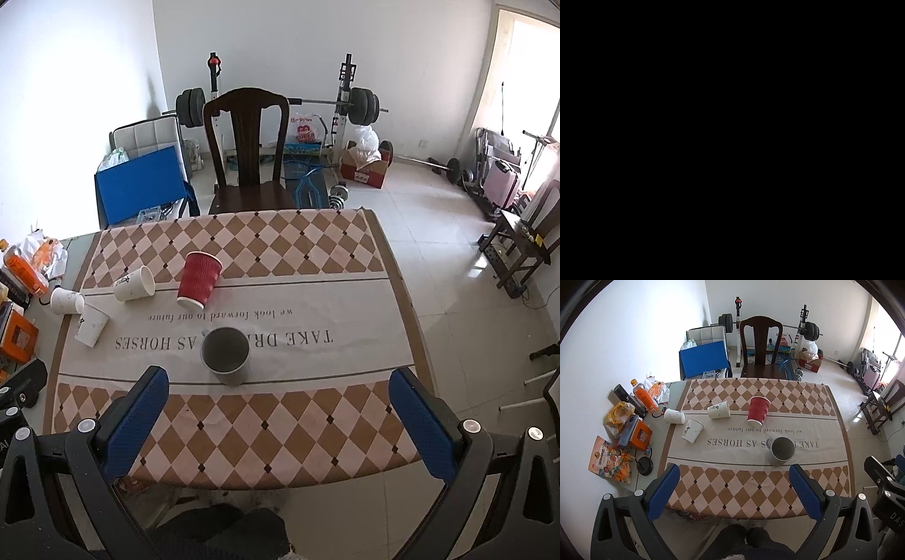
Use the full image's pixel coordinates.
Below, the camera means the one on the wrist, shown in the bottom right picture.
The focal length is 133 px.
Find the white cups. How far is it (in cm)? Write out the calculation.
Location: (718, 412)
Endpoints: (707, 413), (729, 408)
Size in the image = sqrt((729 - 707)**2 + (413 - 408)**2) = 23 px
Real size ~ 9.6 cm
Depth = focal length * real size / size in the image = 133 * 9.6 / 23 = 55.5 cm
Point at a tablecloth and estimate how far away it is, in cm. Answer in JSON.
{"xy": [754, 484], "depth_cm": 44.5}
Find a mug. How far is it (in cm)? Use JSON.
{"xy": [782, 451], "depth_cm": 45.7}
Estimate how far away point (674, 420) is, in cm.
56.1
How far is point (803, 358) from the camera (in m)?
1.760
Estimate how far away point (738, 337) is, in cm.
195.9
